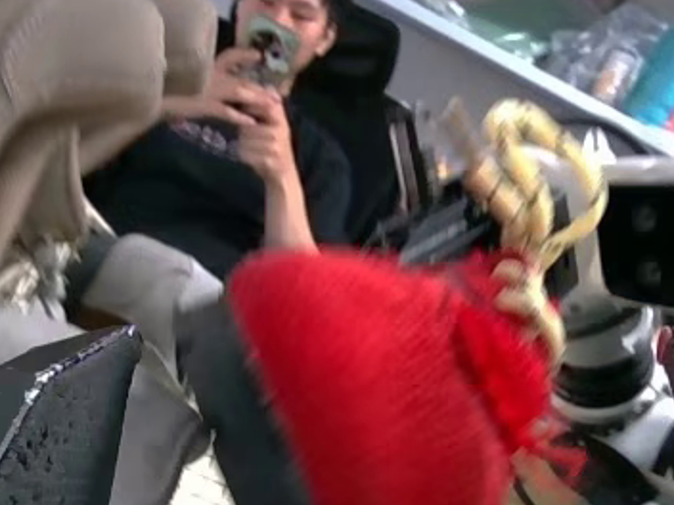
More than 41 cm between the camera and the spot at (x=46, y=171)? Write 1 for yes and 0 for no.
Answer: 0
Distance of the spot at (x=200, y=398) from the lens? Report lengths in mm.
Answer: I'd estimate 129 mm.
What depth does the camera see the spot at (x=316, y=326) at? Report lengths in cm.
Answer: 11.2 cm or so.
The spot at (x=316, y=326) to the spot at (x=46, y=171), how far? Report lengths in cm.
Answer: Looks like 14.1 cm.
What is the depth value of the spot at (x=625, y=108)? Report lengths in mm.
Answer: Looks like 1530 mm.
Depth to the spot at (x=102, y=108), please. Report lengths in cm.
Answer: 18.2 cm.
